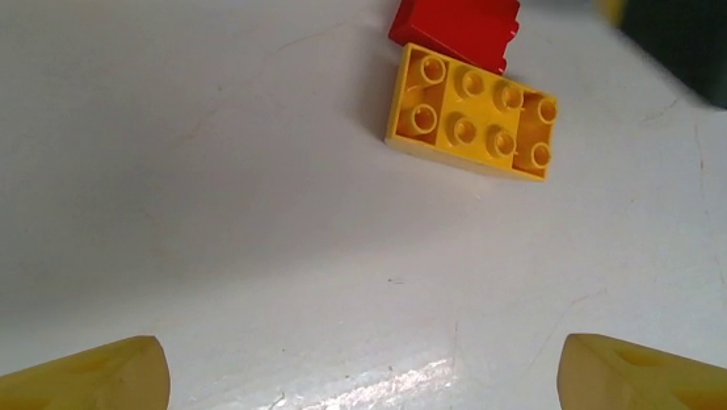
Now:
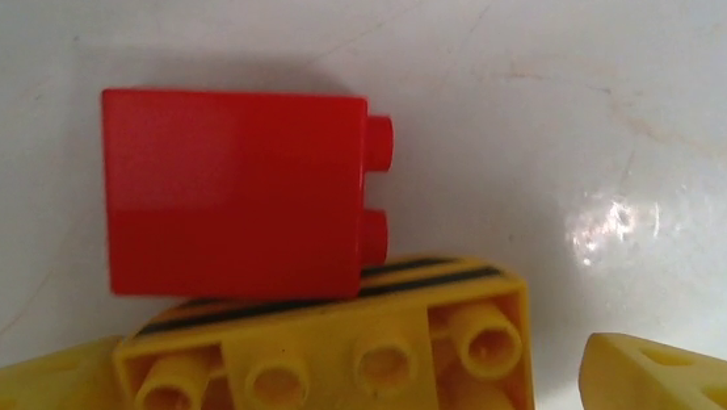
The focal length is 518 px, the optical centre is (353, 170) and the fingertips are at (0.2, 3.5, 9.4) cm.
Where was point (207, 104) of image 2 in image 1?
out of view
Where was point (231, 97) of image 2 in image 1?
out of view
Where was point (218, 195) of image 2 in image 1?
[465, 7]
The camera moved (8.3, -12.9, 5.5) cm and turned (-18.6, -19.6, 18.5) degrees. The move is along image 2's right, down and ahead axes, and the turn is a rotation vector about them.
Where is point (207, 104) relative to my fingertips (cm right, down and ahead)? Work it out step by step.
In image 1: out of view, so can't triangulate
Estimated depth: about 7.4 cm
Right of the camera = (x - centre x) * depth / focal length = (207 - 353) * 7.4 / 518 = -2.1 cm
Down from the camera = (y - centre y) * depth / focal length = (104 - 170) * 7.4 / 518 = -0.9 cm
Offset = (right, down, depth) - fingertips = (-2.1, -0.9, 7.4) - (0.2, 3.5, 9.4) = (-2.3, -4.4, -2.0) cm
Would closing now pinch that exact spot? no
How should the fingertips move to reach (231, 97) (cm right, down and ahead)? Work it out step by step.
In image 1: out of view, so can't triangulate
Estimated depth: about 7.4 cm
Right of the camera = (x - centre x) * depth / focal length = (231 - 353) * 7.4 / 518 = -1.7 cm
Down from the camera = (y - centre y) * depth / focal length = (97 - 170) * 7.4 / 518 = -1.0 cm
Offset = (right, down, depth) - fingertips = (-1.7, -1.0, 7.4) - (0.2, 3.5, 9.4) = (-1.9, -4.5, -2.0) cm
Would closing now pinch that exact spot? no
